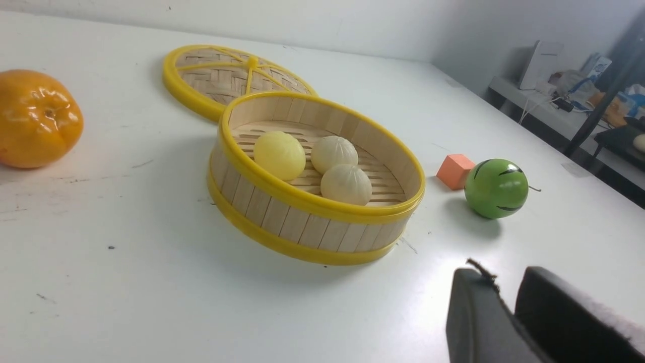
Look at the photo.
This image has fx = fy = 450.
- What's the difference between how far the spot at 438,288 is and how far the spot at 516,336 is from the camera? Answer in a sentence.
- In this image, the spot at 438,288 is behind the spot at 516,336 by roughly 361 mm.
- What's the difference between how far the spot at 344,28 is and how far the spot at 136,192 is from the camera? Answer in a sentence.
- In this image, the spot at 344,28 is behind the spot at 136,192 by roughly 540 mm.
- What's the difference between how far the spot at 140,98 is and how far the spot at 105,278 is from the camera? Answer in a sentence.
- In this image, the spot at 140,98 is behind the spot at 105,278 by roughly 217 mm.
